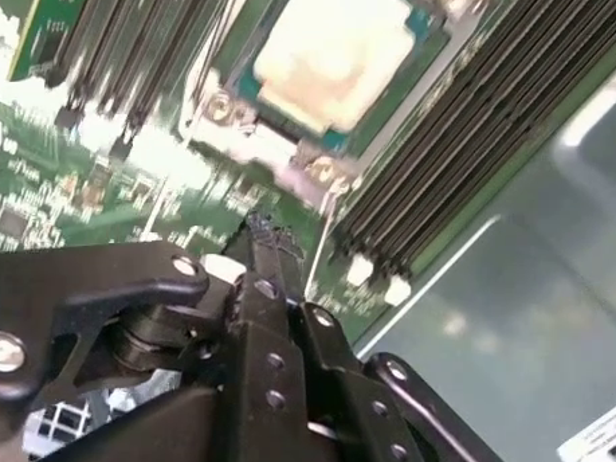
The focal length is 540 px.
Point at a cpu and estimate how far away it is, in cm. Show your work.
Pixel: (337, 49)
Opposite edges: (280, 15), (385, 85)
Apparent size = √((385 − 280)² + (85 − 15)²) = 126 px
Actual size ≈ 4.3 cm
Distance from the camera = focal length × actual size ÷ apparent size = 540 × 4.3 ÷ 126 = 18.4 cm
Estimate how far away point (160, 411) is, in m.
0.079
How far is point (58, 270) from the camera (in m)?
0.090
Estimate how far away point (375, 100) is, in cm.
18.5
